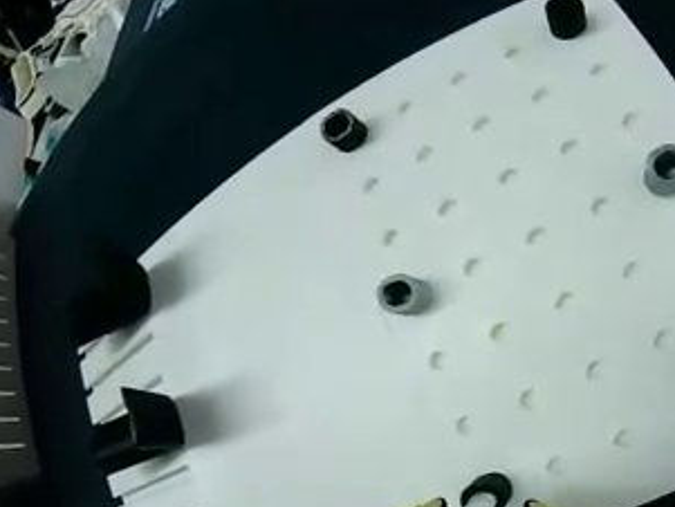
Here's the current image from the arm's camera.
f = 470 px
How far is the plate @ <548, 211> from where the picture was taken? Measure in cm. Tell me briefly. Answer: The depth is 12.1 cm.
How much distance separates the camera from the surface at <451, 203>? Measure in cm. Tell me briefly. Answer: That's 13.6 cm.
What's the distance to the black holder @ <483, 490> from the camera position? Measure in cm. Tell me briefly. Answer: Somewhere near 10.7 cm.
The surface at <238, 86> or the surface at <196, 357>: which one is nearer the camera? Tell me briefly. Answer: Going with the surface at <196, 357>.
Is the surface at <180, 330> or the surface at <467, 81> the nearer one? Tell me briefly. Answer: The surface at <467, 81> is in front.
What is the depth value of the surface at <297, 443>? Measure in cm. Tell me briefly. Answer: About 15.2 cm from the camera.
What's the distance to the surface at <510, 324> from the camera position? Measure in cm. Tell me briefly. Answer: Roughly 12.1 cm from the viewpoint.
